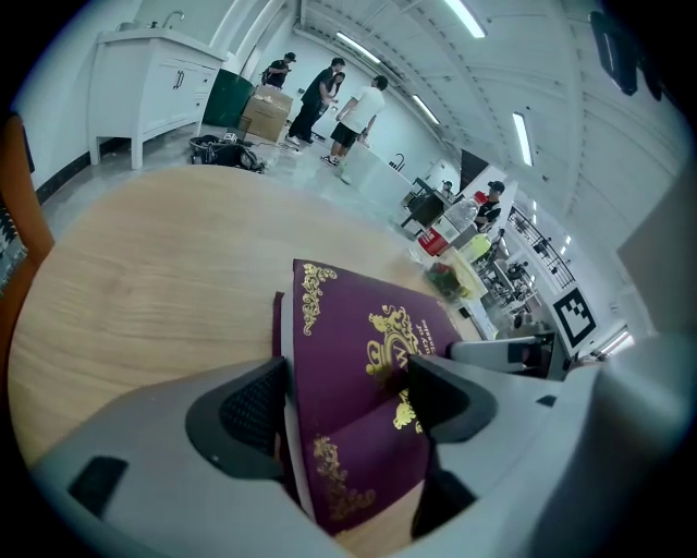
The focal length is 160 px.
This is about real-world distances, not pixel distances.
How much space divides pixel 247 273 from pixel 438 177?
7085mm

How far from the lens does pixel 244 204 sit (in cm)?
18.1

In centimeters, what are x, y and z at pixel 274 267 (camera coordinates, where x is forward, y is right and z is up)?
(15.6, -7.1, 1.1)

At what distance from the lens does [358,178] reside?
7.215 feet

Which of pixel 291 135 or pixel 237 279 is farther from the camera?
pixel 291 135

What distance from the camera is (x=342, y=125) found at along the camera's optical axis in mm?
1960

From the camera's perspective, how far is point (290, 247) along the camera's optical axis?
0.607ft

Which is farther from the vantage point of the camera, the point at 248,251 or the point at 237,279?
the point at 248,251

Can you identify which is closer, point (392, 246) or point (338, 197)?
point (392, 246)

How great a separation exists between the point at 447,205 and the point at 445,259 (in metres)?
2.03

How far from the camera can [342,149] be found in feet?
7.73

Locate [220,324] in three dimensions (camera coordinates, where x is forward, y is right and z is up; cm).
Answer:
(10.0, -9.0, -3.3)

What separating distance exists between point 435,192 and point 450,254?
7.256 ft

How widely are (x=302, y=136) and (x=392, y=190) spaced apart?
2314 millimetres

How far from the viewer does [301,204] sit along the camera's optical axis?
256 mm

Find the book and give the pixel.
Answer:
(361, 361)

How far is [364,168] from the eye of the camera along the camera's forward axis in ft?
6.97

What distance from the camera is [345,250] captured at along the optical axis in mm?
249
